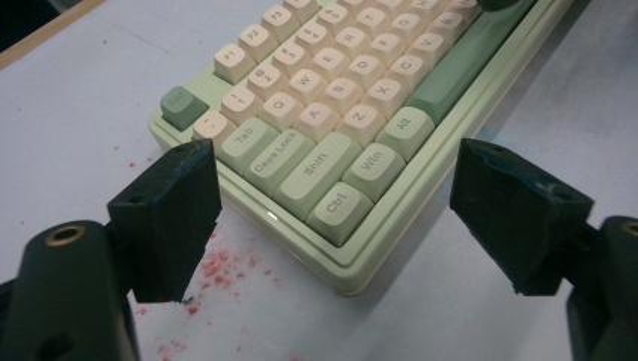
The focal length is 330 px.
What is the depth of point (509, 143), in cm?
15.7
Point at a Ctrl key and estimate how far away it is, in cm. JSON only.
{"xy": [339, 205], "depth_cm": 12.6}
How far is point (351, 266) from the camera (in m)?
0.122
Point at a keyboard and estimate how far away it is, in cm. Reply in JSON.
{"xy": [354, 142], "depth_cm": 14.1}
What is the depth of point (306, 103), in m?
0.160
